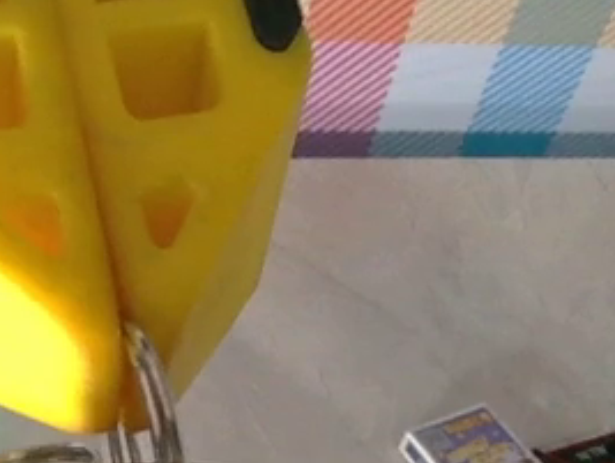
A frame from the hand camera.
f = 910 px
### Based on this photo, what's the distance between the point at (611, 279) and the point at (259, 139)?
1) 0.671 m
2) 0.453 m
1

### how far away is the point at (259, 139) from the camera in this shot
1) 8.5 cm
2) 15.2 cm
1

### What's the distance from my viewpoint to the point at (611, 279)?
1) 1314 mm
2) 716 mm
2

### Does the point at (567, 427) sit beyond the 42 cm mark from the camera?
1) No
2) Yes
2

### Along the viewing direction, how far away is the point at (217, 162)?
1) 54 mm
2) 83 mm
2

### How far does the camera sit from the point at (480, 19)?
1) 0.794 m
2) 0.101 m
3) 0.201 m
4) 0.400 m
1

